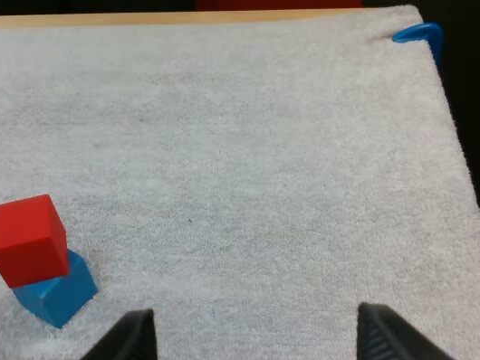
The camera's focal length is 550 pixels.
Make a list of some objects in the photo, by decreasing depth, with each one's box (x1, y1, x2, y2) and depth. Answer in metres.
- blue plastic clamp: [392, 23, 444, 66], 0.601 m
- blue cube: [14, 250, 97, 328], 0.354 m

